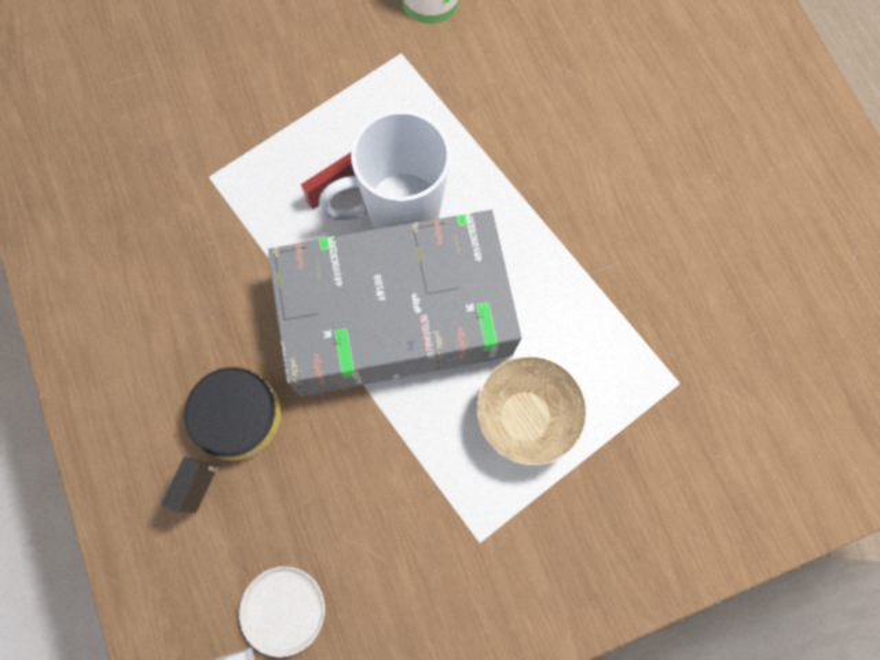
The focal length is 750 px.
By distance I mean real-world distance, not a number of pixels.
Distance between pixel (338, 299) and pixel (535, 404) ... 218 mm
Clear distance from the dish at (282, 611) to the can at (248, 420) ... 105 mm
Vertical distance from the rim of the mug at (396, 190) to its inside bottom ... 111 mm
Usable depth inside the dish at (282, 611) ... 9 mm
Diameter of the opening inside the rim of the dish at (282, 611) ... 74 mm
